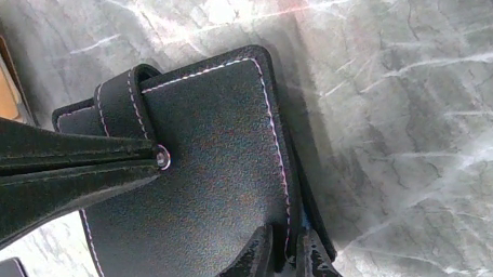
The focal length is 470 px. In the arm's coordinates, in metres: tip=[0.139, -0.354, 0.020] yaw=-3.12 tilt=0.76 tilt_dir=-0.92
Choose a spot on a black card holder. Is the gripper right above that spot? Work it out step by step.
Black card holder: pixel (169, 231)
Where the gripper would land: (307, 226)
Gap right in the picture: about -0.049 m
Gap up in the picture: about -0.007 m
Picture right, in the arm's axes = (cos(yaw), sin(yaw)) = (cos(-3.12), sin(-3.12)) = (-1.000, -0.022)
Picture up, in the arm's axes = (-sin(yaw), cos(yaw)) = (0.022, -1.000)
Move = gap right * picture right + gap up * picture up = -0.049 * (-1.000, -0.022) + (-0.007) * (0.022, -1.000) = (0.049, 0.008) m
New position = tip + move = (0.139, -0.354) + (0.049, 0.008) = (0.188, -0.346) m
Length of the move = sqrt(0.049^2 + 0.008^2) = 0.050 m
Lined up (within 0.02 m)? 0.050 >= 0.02, so no
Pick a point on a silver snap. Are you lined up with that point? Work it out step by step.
Silver snap: pixel (163, 157)
Where the gripper would land: (307, 226)
Gap right in the picture: about -0.047 m
Gap up in the picture: about 0.022 m
Picture right, in the arm's axes = (cos(yaw), sin(yaw)) = (cos(-3.12), sin(-3.12)) = (-1.000, -0.022)
Picture up, in the arm's axes = (-sin(yaw), cos(yaw)) = (0.022, -1.000)
Move = gap right * picture right + gap up * picture up = -0.047 * (-1.000, -0.022) + 0.022 * (0.022, -1.000) = (0.047, -0.021) m
New position = tip + move = (0.139, -0.354) + (0.047, -0.021) = (0.186, -0.375) m
Length of the move = sqrt(0.047^2 + (-0.021)^2) = 0.051 m
Lined up (within 0.02 m)? 0.051 >= 0.02, so no
